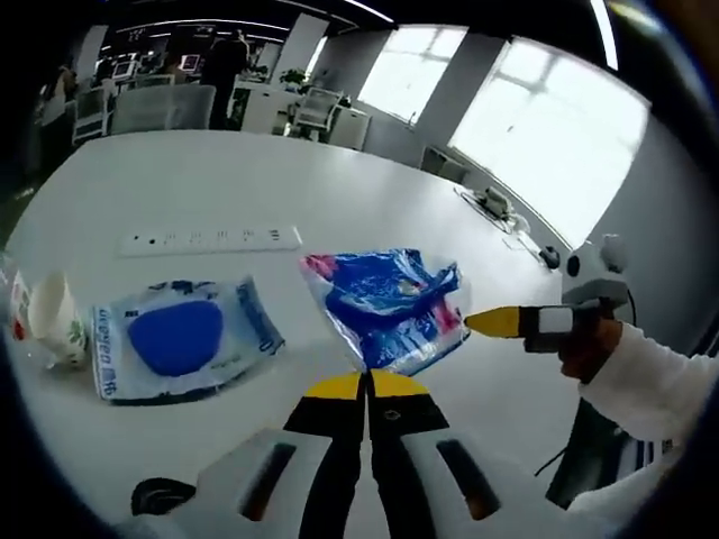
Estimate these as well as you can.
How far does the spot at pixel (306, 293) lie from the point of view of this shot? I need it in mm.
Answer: 296 mm
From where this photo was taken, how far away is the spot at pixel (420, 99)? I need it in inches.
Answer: 99.1 in
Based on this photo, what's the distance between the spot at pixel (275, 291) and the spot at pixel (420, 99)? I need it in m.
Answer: 3.283 m
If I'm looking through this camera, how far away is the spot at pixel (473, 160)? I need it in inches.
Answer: 83.1 in
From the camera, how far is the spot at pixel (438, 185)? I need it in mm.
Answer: 1061 mm
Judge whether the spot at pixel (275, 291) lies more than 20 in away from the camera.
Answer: No
